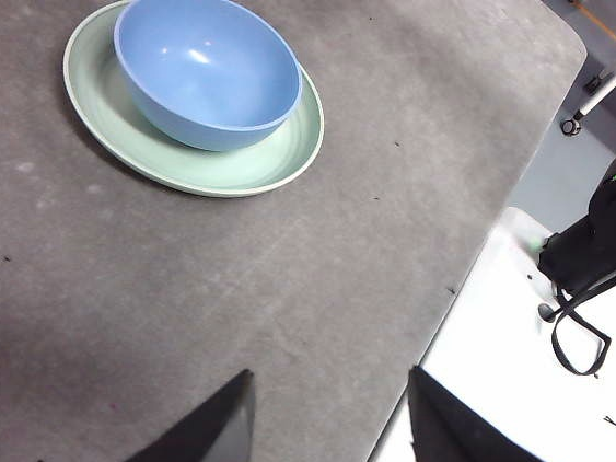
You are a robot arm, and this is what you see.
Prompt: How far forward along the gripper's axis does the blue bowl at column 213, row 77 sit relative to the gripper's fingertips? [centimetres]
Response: Looks like 34.6 cm.

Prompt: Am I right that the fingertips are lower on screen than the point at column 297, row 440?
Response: No.

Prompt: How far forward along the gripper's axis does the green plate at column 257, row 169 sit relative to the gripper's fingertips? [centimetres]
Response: Looks like 30.1 cm.

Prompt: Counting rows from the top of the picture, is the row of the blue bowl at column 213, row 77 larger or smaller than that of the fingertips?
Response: The row number is smaller for the blue bowl at column 213, row 77.

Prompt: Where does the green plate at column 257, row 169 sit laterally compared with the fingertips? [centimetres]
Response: Maybe 6.3 cm to the left.

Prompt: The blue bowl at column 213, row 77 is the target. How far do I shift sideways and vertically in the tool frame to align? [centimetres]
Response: To line the gripper up with the blue bowl at column 213, row 77 in its own frame, it should move 10.2 cm to the left and 7.1 cm up.

